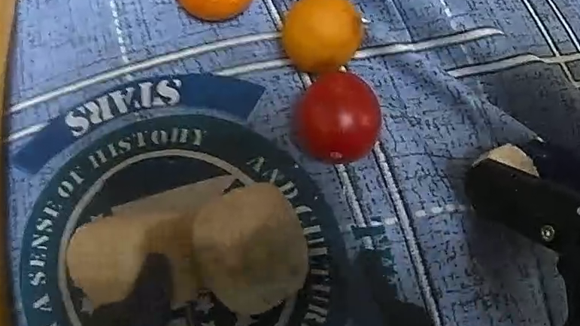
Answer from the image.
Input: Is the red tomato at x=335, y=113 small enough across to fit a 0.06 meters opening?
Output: yep
